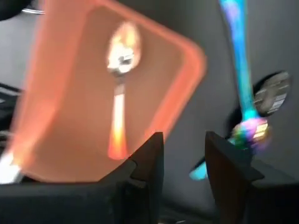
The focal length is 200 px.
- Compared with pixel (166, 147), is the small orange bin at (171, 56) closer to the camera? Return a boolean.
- True
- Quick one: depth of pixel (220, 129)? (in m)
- Roughly 0.245 m.
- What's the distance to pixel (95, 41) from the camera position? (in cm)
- Roughly 22.3 cm from the viewpoint.
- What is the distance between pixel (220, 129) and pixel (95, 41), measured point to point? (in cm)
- Approximately 17.7 cm.
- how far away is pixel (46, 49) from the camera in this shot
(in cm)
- Pixel (46, 49) sits about 18.9 cm away.
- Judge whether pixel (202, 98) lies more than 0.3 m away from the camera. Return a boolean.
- False
